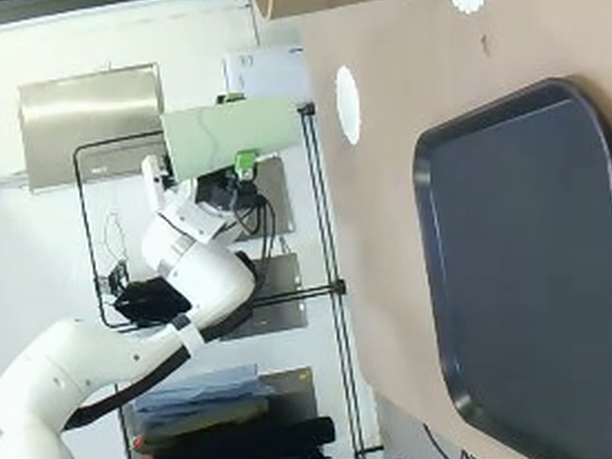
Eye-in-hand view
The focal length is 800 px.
the point at 134,118 z-depth	4.2m.
the point at 524,196 distance from viewpoint	0.6m.
3D dist the point at 449,29 to the point at 134,118	3.7m.
the point at 449,29 depth from viewpoint	0.6m.
the point at 85,14 observed depth	4.2m.
the point at 249,451 depth from viewpoint	4.3m.
